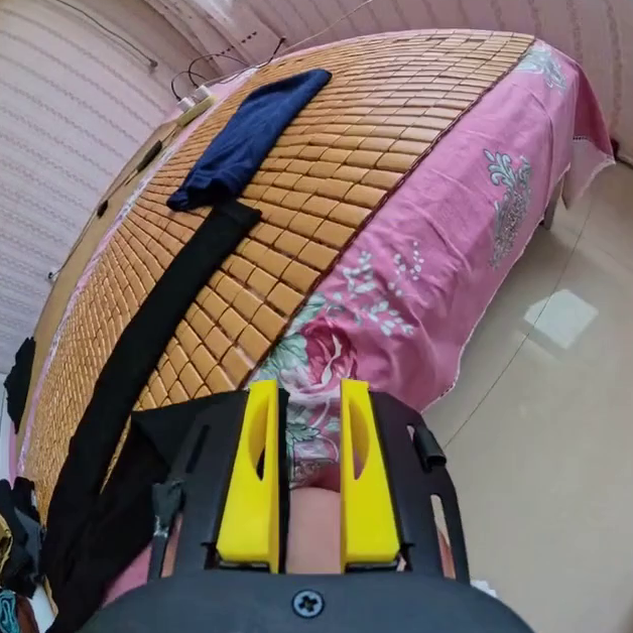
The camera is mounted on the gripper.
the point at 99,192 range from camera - 1542 mm
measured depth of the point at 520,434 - 550 mm
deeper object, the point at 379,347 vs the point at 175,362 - the point at 175,362
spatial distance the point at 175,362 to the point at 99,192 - 2010 mm
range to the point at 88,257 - 1005 mm
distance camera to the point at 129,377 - 362 mm
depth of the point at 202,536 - 50 mm
